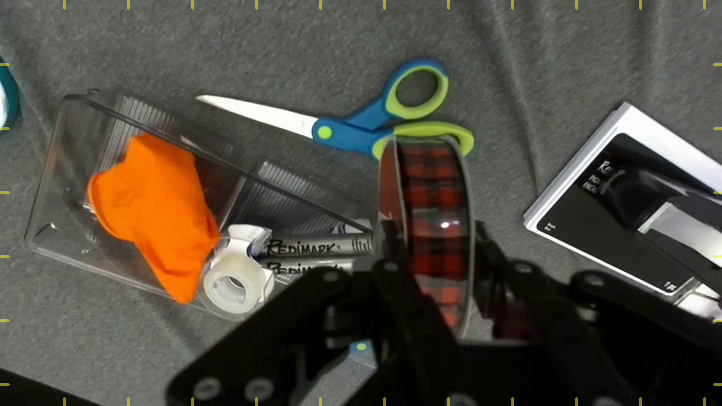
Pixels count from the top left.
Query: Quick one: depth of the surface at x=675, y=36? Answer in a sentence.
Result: The distance from the camera to the surface at x=675, y=36 is 29.6cm.
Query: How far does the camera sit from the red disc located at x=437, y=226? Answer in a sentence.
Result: Relative to the camera, the red disc located at x=437, y=226 sits at a depth of 15.6cm.
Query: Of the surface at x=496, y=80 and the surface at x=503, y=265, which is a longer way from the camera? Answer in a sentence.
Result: Between the surface at x=496, y=80 and the surface at x=503, y=265, the greater distance from the camera belongs to the surface at x=496, y=80.
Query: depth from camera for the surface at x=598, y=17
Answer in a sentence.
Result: The surface at x=598, y=17 has a depth from the camera of 28.6cm.
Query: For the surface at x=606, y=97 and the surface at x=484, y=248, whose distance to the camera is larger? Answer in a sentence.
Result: As for the surface at x=606, y=97 and the surface at x=484, y=248, the farther away is the surface at x=606, y=97.
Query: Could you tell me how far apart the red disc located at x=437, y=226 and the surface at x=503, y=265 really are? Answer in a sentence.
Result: Going straight from the red disc located at x=437, y=226 to the surface at x=503, y=265 covers 3.1cm.
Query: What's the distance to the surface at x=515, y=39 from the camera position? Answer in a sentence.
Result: The range from the camera to the surface at x=515, y=39 is 28.9cm.
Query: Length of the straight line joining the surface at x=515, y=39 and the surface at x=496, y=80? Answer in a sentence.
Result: Between the surface at x=515, y=39 and the surface at x=496, y=80, the distance is 2.9cm.
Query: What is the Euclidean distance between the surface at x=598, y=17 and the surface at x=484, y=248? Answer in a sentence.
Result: The real-world distance between the surface at x=598, y=17 and the surface at x=484, y=248 is approximately 23.4cm.
